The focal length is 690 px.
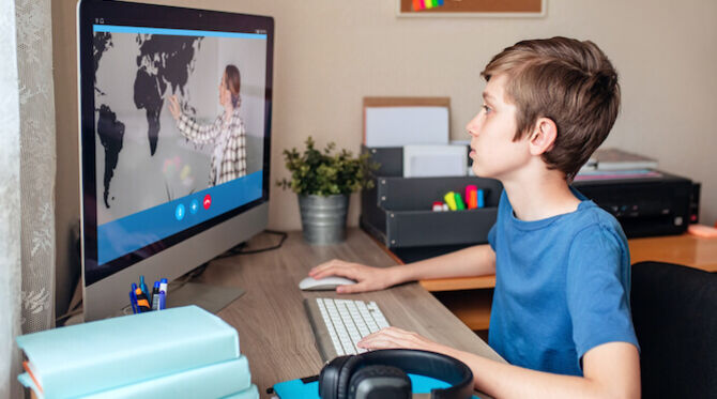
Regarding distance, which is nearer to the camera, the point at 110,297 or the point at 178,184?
the point at 110,297

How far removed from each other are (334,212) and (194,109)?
1.88 feet

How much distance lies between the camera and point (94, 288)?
1.02 m

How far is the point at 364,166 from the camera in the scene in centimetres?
180

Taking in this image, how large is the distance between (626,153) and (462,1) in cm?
66

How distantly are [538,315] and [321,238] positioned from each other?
0.74 m

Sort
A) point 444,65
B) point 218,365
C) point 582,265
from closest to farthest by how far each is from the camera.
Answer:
1. point 218,365
2. point 582,265
3. point 444,65

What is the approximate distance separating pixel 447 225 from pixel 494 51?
0.64m

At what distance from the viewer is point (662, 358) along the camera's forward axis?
114 centimetres

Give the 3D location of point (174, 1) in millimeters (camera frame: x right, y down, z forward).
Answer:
(-441, -476, 1668)

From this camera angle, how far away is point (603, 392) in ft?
2.90

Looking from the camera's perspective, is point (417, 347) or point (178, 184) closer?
point (417, 347)

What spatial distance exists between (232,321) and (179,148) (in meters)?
0.32

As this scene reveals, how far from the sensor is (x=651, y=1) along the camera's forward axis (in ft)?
6.94

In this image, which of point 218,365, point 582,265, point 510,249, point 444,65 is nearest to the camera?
point 218,365

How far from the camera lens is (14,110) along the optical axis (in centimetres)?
82

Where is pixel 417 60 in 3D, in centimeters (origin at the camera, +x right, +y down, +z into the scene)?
(17, -40, 197)

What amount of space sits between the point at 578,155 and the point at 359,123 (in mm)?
920

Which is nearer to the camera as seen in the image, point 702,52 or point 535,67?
point 535,67

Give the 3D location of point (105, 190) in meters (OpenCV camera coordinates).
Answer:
(-0.38, -0.01, 1.04)

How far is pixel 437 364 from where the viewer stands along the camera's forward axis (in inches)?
34.3

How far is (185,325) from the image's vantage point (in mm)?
811

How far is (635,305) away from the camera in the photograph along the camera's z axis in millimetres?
1205
